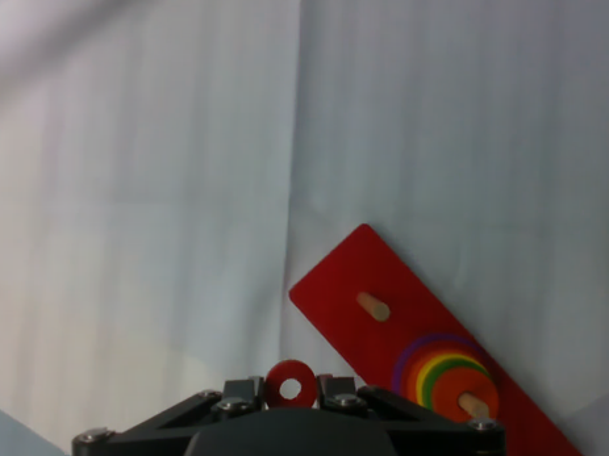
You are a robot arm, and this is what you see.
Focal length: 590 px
closer to camera: the point at column 599, row 322 or the bare peg near column 371, row 305? Reply in plain English. -> The bare peg near column 371, row 305, by the look of it.
Please tell me the depth of the red peg board near column 403, row 326 as seen from the camera. Reply in plain English. -> Somewhere near 32.0 centimeters.
Could you estimate how far the point at column 503, row 396 is from the camera? Reply in plain English. -> 32.3 centimeters.
What distance separates the point at column 541, row 341 from the camera? Reply in plain English. -> The camera is 33.3 centimeters from the point at column 541, row 341.
